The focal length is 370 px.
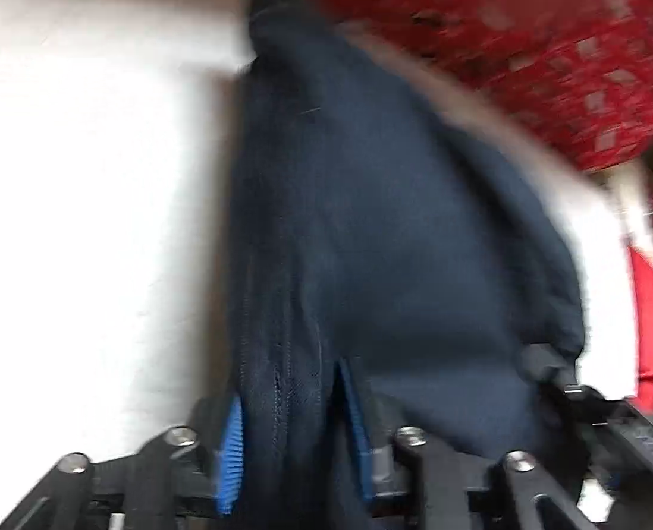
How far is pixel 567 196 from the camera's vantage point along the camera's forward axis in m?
0.401

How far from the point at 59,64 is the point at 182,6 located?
11.2 cm

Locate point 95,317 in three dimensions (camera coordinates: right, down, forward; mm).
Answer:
(-101, 23, 137)

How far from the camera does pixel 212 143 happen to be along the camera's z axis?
0.625 ft

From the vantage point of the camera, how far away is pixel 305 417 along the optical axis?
10.4 centimetres

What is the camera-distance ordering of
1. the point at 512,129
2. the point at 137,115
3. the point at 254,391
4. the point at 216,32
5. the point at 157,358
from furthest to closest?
the point at 512,129
the point at 216,32
the point at 137,115
the point at 157,358
the point at 254,391

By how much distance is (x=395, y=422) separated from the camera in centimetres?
8.7

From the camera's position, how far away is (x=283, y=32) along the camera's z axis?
0.171 metres

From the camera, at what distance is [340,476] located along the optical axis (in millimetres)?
104

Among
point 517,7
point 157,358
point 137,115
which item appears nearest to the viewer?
point 157,358

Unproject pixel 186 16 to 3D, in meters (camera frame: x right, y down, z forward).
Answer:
(-0.103, -0.192, 0.218)

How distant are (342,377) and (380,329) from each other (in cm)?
3.6

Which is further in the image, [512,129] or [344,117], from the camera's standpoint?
[512,129]

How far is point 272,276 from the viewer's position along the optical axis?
0.119 meters

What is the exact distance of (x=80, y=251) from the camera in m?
0.141

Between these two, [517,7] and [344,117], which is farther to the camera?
[517,7]

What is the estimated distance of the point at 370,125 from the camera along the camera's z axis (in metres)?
0.169

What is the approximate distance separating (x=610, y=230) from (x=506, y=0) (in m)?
0.400

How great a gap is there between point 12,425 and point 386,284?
178 mm

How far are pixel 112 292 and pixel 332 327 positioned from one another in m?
0.099

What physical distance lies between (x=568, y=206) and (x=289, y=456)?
45.5 cm

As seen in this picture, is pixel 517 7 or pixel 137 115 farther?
pixel 517 7

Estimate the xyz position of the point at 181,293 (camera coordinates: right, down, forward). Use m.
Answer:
(-0.066, 0.013, 0.157)
